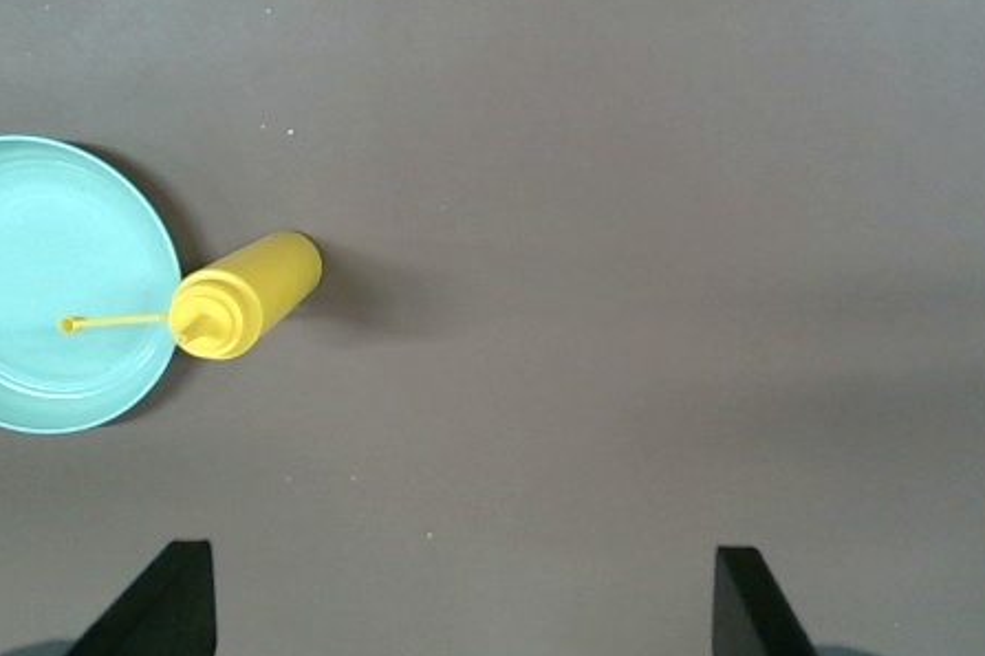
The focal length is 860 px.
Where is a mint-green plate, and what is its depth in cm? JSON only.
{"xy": [18, 234], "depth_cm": 56.4}
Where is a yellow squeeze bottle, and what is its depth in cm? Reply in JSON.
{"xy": [232, 300], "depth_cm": 42.3}
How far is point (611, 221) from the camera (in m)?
0.561
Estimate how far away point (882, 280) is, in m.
0.566
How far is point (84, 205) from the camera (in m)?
0.558
